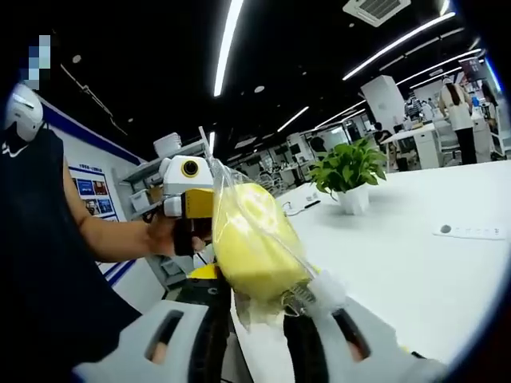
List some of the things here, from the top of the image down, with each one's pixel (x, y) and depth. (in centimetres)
- white shelf: [144, 171], 217.9 cm
- green potted plant: [343, 173], 57.5 cm

